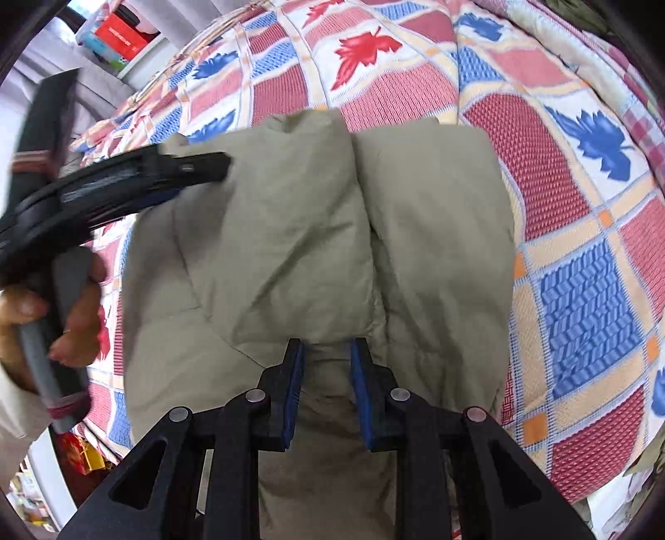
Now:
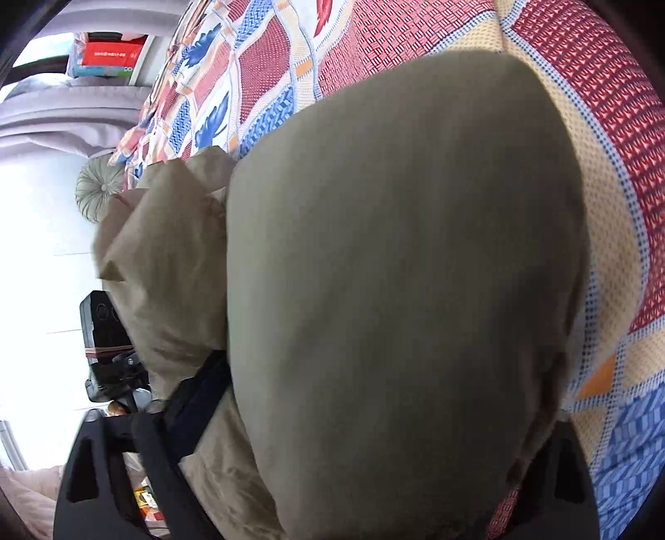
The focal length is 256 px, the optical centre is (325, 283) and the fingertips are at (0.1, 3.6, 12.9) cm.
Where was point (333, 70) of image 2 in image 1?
[347, 116]
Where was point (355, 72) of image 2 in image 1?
[366, 121]
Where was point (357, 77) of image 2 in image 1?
[368, 124]
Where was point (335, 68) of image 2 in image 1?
[349, 115]
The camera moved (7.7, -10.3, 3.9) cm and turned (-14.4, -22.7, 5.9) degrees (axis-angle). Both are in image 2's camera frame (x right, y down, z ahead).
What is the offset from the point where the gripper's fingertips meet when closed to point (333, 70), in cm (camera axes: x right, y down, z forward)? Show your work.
In image 1: (347, 116)
Lens distortion: large, but it has little effect on this depth
With the camera's turn undone = (347, 116) rotated by (14.4, 22.7, -5.9) degrees = (451, -38)
Disparity in x = 451 − 333 = 118 px
Pixels from centre = 451 − 325 = 126 px
Depth = (focal length × move right − pixels from centre × move ahead) ÷ disparity = (256 × 7.7 − 126 × 3.9) ÷ 118 = (1971.2 − 491.4) ÷ 118 = 1479.8 ÷ 118 = 12.5 cm
Right of the camera ≈ 0.5 cm
Down from the camera ≈ -14.1 cm
From the fingertips = (right, down, depth) − fingertips = (0.5, -14.1, 12.5) − (0.1, 3.6, 12.9) = (0.4, -17.7, -0.4) cm
Between the fingers? no
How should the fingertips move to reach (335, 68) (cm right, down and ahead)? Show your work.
In image 1: (349, 115)
Lens distortion: large, but it has little effect on this depth
With the camera's turn undone = (349, 115) rotated by (14.4, 22.7, -5.9) degrees = (454, -41)
Disparity in x = 454 − 335 = 119 px
Pixels from centre = 454 − 325 = 129 px
Depth = (focal length × move right − pixels from centre × move ahead) ÷ disparity = (256 × 7.7 − 129 × 3.9) ÷ 119 = (1971.2 − 503.1) ÷ 119 = 1468.1 ÷ 119 = 12.3 cm
Right of the camera ≈ 0.6 cm
Down from the camera ≈ -14.2 cm
From the fingertips = (right, down, depth) − fingertips = (0.6, -14.2, 12.3) − (0.1, 3.6, 12.9) = (0.5, -17.8, -0.6) cm
Between the fingers? no
